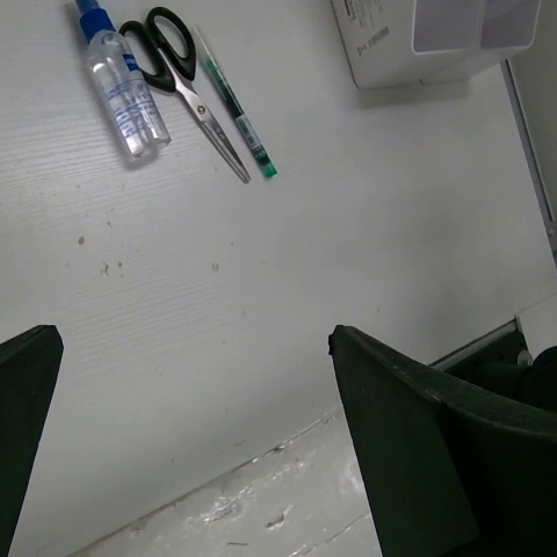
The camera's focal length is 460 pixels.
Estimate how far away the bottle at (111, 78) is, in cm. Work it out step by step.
Actual size ~ 3.5 cm
Edge pixels: (96, 86), (138, 67)
Size in pixels = sqrt((138 - 96)**2 + (86 - 67)**2) = 46 px
Depth = focal length * actual size / size in pixels = 460 * 3.5 / 46 = 35.0 cm
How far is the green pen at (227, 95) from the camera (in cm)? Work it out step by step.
Actual size ~ 12.8 cm
Edge pixels: (199, 45), (272, 177)
Size in pixels = sqrt((272 - 199)**2 + (177 - 45)**2) = 151 px
Depth = focal length * actual size / size in pixels = 460 * 12.8 / 151 = 39.0 cm
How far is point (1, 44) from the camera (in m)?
0.319
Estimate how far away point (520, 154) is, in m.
0.572
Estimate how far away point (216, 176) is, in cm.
38.2
